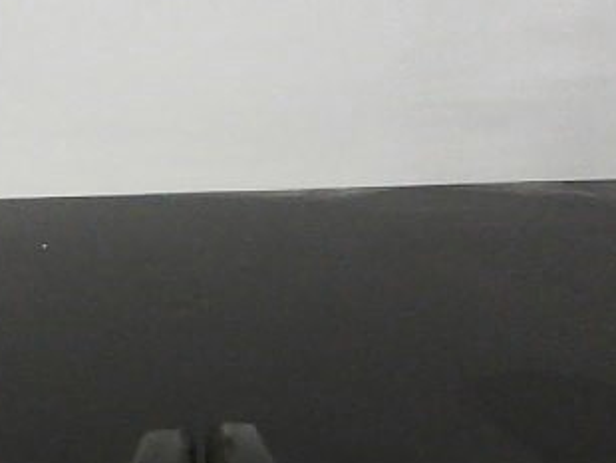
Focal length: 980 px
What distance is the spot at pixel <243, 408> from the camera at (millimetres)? 519 millimetres.
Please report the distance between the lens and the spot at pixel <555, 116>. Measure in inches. 35.1 inches.
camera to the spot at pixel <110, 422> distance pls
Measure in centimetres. 49.9 centimetres.
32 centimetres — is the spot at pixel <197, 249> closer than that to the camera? No.
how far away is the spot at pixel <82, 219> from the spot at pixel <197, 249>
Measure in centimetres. 12.1 centimetres.
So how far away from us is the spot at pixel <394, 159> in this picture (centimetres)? 88.6 centimetres.
